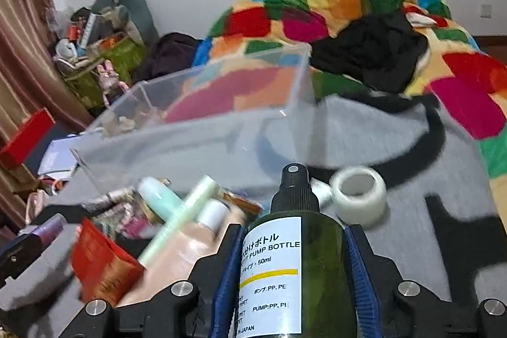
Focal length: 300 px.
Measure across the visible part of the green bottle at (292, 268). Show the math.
Real size ≈ 3.6 cm
Edge pixels: (240, 268), (349, 268)
Size in the image = 349 − 240 = 109 px
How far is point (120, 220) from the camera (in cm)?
25.5
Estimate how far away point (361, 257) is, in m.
0.093
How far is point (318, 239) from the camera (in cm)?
9.3
